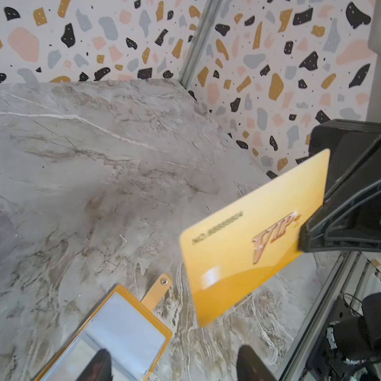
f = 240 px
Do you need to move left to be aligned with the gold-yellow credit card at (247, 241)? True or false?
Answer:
False
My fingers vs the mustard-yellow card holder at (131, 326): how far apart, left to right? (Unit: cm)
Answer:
5.3cm to the left
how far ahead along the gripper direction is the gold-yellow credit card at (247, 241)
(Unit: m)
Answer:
0.032m
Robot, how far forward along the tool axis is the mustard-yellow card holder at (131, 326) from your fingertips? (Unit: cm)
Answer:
17.5cm
